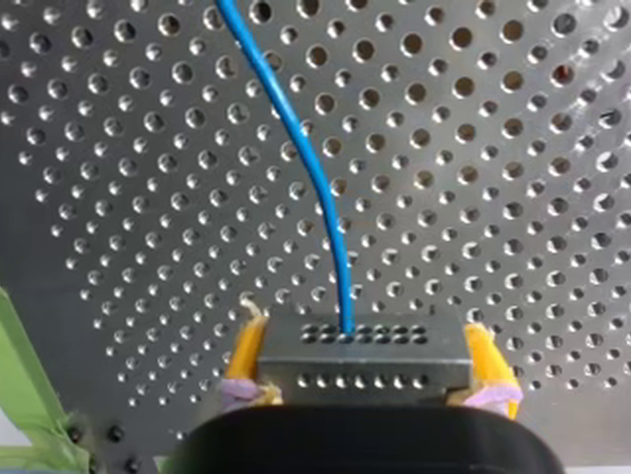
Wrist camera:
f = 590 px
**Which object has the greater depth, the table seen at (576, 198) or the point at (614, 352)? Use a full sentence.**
Ranking the table seen at (576, 198) and the point at (614, 352) by depth, the farther comes out as the point at (614, 352).

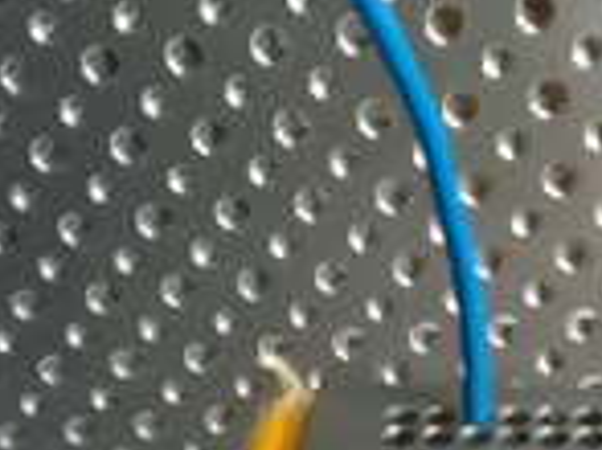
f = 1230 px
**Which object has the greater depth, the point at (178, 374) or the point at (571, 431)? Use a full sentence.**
Ranking the point at (178, 374) and the point at (571, 431) by depth, the farther comes out as the point at (178, 374).

